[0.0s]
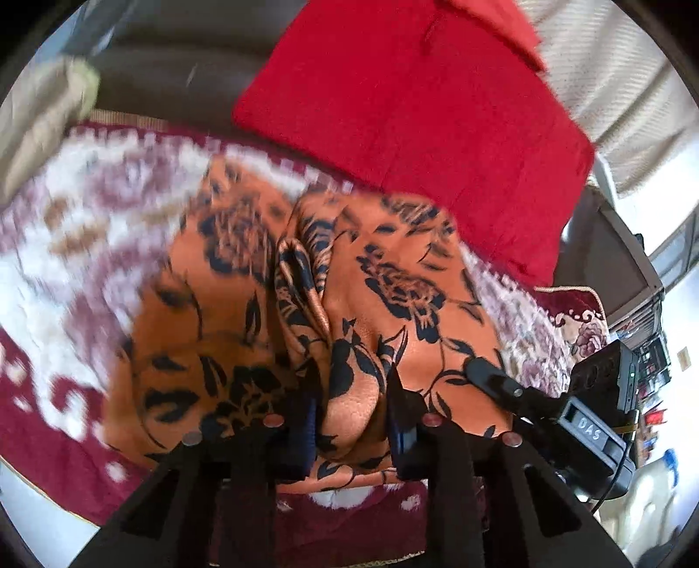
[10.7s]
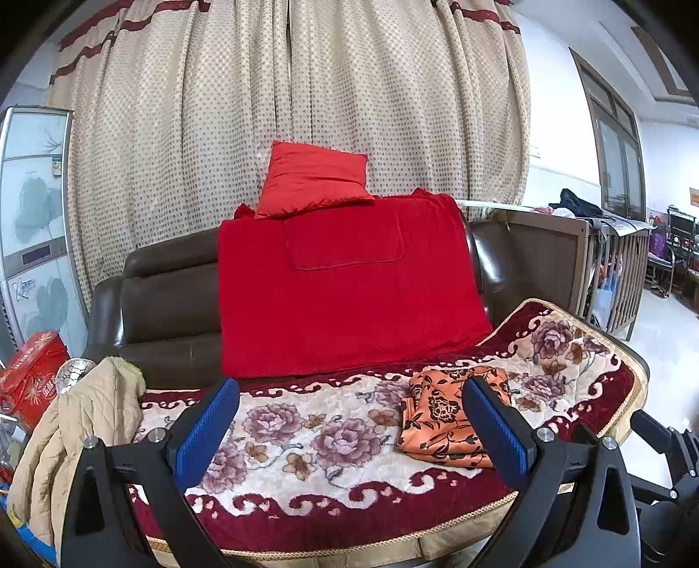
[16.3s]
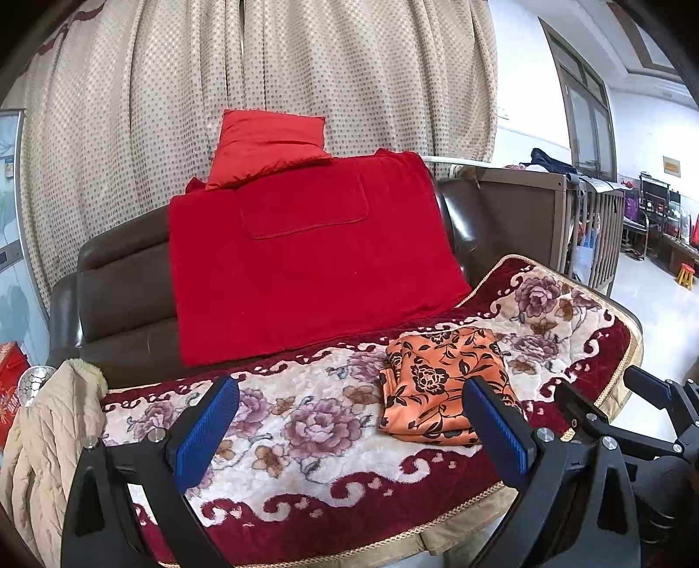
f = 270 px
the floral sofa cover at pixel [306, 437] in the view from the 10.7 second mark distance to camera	484 mm
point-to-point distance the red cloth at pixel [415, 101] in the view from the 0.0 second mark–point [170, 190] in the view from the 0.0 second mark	438 mm
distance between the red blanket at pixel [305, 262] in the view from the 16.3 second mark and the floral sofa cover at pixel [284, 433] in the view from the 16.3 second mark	462 mm
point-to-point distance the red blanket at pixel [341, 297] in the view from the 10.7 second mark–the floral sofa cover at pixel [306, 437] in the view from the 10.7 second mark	443 mm
